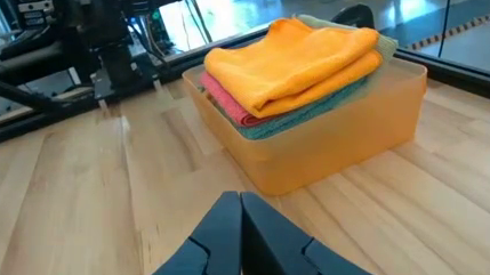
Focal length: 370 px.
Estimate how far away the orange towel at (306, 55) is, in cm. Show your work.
True size ≈ 15.1 cm
Edge pixels: (228, 92), (365, 28)
Size in pixels = √((365 - 228)² + (92 - 28)²) = 151 px
Distance = focal length · true size / size in pixels = 370 · 15.1 / 151 = 37.0 cm
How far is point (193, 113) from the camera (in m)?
0.551
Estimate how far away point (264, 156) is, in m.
0.315
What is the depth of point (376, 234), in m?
0.275
